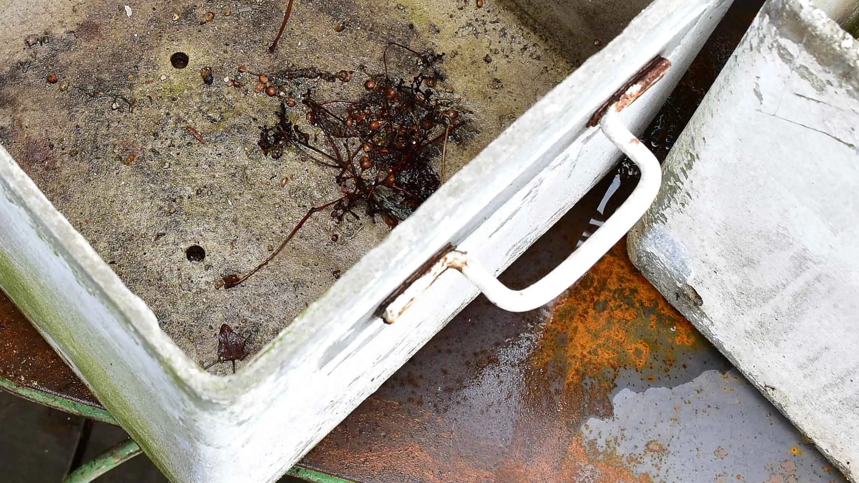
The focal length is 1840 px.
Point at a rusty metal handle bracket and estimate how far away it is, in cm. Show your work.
Location: (584, 249)
Endpoints: (384, 323), (669, 67)
Apparent size = sqrt((669 - 384)**2 + (323 - 67)**2) = 383 px
Real size ~ 17.7 cm
Depth = focal length * real size / apparent size = 1840 * 17.7 / 383 = 85.0 cm
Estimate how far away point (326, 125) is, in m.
1.081
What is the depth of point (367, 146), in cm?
107.3
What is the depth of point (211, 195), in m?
1.063
